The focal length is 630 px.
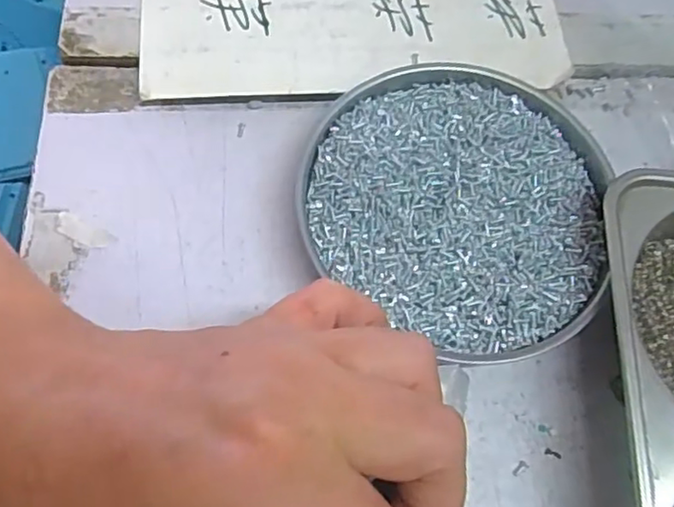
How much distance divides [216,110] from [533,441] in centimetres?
20.6

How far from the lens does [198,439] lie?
0.466ft

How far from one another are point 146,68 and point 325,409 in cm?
20.9

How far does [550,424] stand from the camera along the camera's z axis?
0.856 feet

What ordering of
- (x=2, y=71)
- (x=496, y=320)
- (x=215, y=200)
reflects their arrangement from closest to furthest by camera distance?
(x=496, y=320), (x=215, y=200), (x=2, y=71)

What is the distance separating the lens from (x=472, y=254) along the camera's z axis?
0.876 ft

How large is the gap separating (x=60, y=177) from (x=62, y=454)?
17.2 cm

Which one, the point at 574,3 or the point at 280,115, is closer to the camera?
the point at 280,115

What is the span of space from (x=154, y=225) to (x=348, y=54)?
125 millimetres

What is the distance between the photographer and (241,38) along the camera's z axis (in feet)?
1.017

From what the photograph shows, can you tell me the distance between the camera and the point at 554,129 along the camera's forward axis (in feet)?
0.953

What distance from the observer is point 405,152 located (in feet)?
0.916

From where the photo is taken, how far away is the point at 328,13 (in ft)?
1.057

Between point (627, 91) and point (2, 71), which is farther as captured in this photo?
point (2, 71)

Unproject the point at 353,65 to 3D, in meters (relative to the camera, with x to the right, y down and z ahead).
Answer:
(0.008, -0.091, 0.305)

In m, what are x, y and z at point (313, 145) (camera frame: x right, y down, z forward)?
(-0.010, -0.047, 0.275)

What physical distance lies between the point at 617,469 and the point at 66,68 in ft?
0.995

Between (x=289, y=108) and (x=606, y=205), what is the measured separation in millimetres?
151

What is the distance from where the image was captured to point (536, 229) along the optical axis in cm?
27.2

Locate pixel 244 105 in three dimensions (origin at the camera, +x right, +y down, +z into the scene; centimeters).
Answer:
(-4.5, -7.1, 30.6)

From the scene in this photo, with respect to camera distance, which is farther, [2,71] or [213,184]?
[2,71]

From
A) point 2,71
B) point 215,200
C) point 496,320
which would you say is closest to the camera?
point 496,320

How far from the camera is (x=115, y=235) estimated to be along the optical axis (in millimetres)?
277
